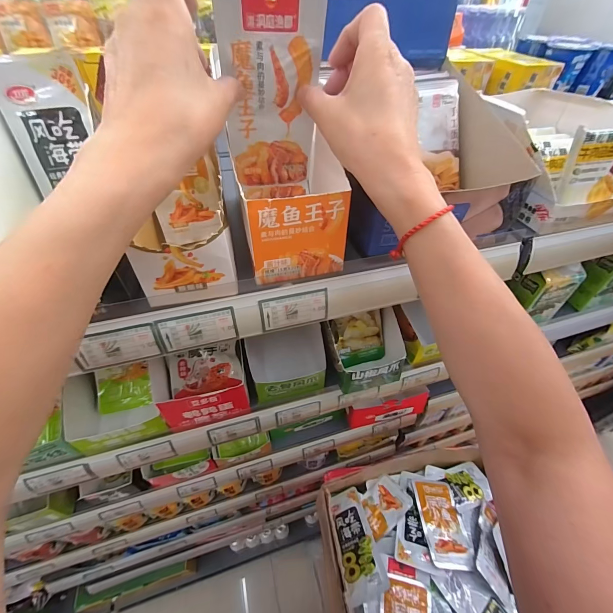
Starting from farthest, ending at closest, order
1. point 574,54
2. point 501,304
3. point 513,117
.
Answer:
1. point 574,54
2. point 513,117
3. point 501,304

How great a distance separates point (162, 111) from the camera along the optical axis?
0.164 metres

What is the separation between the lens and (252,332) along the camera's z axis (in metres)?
0.279

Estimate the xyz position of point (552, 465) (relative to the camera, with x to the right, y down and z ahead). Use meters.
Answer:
(0.156, 0.101, 0.192)

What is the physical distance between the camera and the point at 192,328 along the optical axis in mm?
258

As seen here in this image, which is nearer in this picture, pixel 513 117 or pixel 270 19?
pixel 270 19

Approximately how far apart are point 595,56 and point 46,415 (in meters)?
1.143

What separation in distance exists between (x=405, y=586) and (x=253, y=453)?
11.28 inches

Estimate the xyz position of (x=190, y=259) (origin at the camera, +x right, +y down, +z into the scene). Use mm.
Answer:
(-87, -35, 226)

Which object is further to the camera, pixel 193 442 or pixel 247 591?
pixel 247 591

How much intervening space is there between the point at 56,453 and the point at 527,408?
457 millimetres

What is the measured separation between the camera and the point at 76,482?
14.35 inches

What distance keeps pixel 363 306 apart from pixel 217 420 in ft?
0.770

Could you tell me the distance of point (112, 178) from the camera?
14.8 centimetres

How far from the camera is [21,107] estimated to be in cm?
24.8

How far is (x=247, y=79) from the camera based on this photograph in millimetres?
238

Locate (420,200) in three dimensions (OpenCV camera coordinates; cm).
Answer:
(7.3, -6.8, 19.4)

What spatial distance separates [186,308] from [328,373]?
22.5 centimetres

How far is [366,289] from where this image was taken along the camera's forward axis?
28.1cm

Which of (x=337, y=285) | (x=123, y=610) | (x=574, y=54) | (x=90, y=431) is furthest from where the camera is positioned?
(x=123, y=610)

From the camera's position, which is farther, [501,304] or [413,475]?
[413,475]

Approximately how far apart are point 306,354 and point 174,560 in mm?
914

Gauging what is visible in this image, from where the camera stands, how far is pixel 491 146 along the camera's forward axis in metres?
0.321
